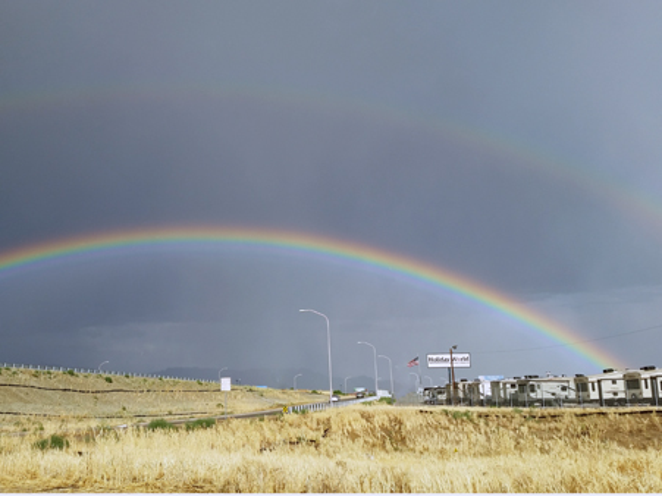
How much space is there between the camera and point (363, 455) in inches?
983

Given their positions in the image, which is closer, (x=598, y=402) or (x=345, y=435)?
(x=345, y=435)

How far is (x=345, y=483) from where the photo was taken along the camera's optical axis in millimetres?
13414

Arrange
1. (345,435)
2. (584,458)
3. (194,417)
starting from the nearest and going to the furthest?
(584,458), (345,435), (194,417)

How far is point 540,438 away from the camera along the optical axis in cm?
3376

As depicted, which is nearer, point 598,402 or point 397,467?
point 397,467

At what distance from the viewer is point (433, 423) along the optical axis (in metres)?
40.7

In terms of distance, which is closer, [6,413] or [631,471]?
[631,471]

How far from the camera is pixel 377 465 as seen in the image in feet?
57.0

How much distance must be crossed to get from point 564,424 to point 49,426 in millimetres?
30403

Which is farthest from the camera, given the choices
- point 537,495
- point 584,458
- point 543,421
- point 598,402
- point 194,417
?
point 598,402

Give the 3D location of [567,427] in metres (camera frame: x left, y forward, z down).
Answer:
(-13.31, 37.02, 10.16)

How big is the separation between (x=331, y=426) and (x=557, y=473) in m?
25.8

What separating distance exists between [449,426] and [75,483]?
93.0 feet

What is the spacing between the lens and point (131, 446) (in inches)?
759

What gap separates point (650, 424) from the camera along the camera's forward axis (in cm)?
3603

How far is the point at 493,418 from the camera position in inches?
1750

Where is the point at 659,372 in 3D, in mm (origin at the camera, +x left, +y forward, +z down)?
(-33907, 68203, 12821)

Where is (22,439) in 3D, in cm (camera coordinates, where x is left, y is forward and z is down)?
(1233, 2512, 766)

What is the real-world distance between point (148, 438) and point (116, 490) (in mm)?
11709

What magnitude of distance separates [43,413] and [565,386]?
57.9 meters

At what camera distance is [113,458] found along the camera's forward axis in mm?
15720

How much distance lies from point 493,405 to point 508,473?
192 feet
